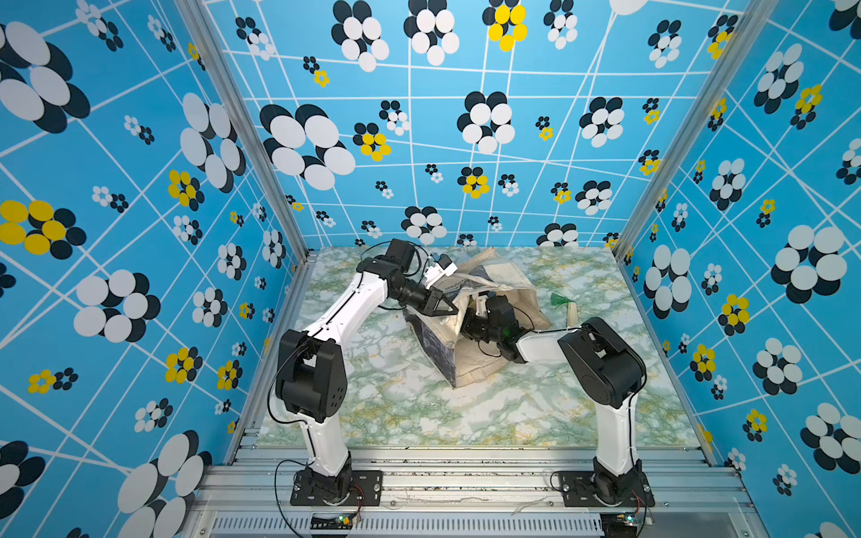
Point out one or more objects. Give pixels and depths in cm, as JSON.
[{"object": "aluminium frame rail base", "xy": [427, 492], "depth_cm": 76.3}]
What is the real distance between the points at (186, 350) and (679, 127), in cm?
134.6
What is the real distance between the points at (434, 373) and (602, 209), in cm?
78.3
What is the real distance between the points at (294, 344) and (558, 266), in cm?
95.9
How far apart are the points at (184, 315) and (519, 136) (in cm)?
94.0
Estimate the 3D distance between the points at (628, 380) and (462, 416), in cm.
44.9
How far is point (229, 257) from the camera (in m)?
0.856
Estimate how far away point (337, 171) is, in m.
1.015
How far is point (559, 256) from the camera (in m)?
1.222
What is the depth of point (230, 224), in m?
0.864
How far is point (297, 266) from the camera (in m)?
1.251
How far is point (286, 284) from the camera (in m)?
1.180
